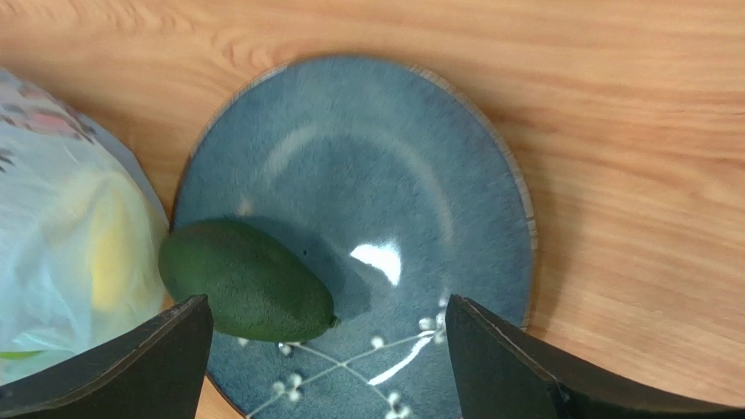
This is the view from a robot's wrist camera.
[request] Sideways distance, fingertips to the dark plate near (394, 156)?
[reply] 3.4 cm right
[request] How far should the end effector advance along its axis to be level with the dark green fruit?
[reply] 5.8 cm
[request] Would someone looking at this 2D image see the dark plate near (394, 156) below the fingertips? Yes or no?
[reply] No
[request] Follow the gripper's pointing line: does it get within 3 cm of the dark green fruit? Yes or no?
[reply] No
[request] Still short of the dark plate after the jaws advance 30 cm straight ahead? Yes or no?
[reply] No
